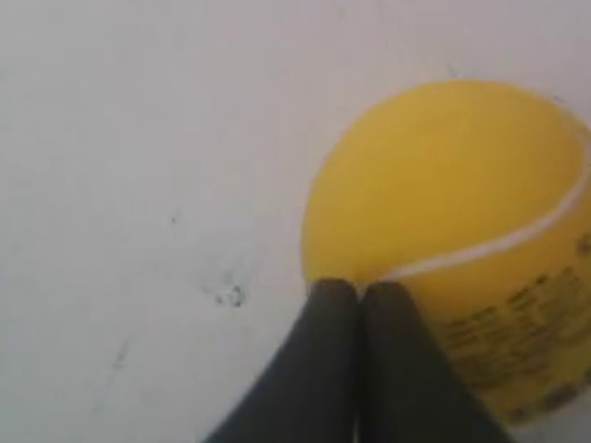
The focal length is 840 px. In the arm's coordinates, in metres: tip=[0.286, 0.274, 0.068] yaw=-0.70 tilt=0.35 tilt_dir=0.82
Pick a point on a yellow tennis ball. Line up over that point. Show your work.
Yellow tennis ball: pixel (482, 213)
Where the gripper would land: (349, 279)
Gap right in the picture ≈ 0.020 m
Gap up in the picture ≈ 0.018 m
Picture right, in the arm's axes = (cos(yaw), sin(yaw)) = (cos(-0.70), sin(-0.70)) = (0.765, -0.644)
Picture up, in the arm's axes = (-sin(yaw), cos(yaw)) = (0.644, 0.765)
Move = gap right × picture right + gap up × picture up = 0.020 × (0.765, -0.644) + 0.018 × (0.644, 0.765) = (0.027, 0.001) m
Target = tip + move = (0.286, 0.274) + (0.027, 0.001) = (0.313, 0.275) m
Distance to move = √(0.027² + 0.001²) = 0.027 m
Already lined up (within 0.02 m)? 0.027 ≥ 0.02, so no
